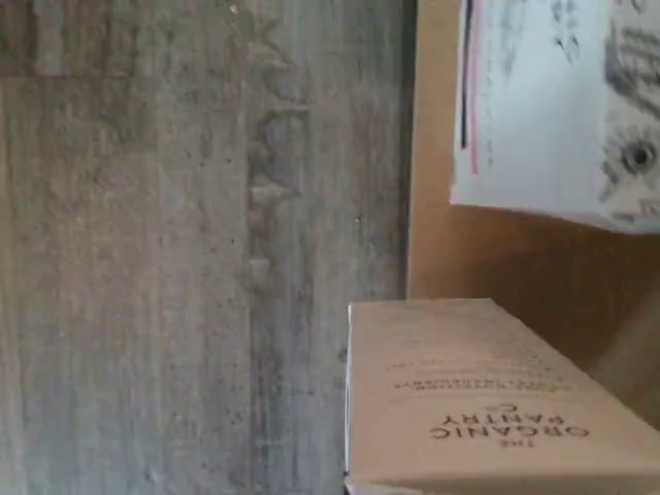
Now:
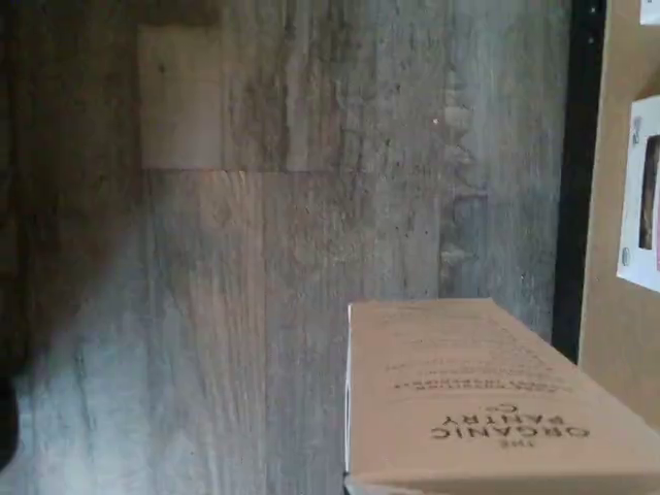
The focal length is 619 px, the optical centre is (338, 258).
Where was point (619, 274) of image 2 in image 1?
[452, 201]
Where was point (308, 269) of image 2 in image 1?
[71, 209]
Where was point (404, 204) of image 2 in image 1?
[197, 121]
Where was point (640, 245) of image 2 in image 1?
[463, 148]
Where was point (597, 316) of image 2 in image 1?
[427, 259]
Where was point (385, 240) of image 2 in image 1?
[173, 170]
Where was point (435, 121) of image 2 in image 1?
[233, 8]
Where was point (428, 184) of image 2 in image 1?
[228, 94]
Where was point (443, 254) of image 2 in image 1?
[253, 189]
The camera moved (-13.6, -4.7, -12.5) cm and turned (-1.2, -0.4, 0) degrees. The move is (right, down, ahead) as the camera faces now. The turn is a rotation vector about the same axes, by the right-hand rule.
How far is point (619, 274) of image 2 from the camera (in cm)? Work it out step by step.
Match in image 1: (452, 201)
Lens distortion: small
Corrected for the turn = (452, 201) rotated by (1.2, 0.4, 0) degrees = (457, 188)
Parallax in x = 457 - 619 = -162 px
Pixels from centre = 457 - 338 = 119 px
Depth = (focal length × move right - pixels from centre × move ahead) / parallax = (619 × (-13.6) - 119 × (-12.5)) / (-162) = (-8418.4 - (-1487.5)) / (-162) = -6930.9 / (-162) = 42.8 cm
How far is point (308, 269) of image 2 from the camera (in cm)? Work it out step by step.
Match in image 1: (71, 209)
Lens distortion: small
Corrected for the turn = (71, 209) rotated by (1.2, 0.4, 0) degrees = (76, 196)
Parallax in x = 76 - 308 = -232 px
Pixels from centre = 76 - 338 = -262 px
Depth = (focal length × move right - pixels from centre × move ahead) / parallax = (619 × (-13.6) - (-262) × (-12.5)) / (-232) = (-8418.4 - 3275) / (-232) = -11693.4 / (-232) = 50.4 cm
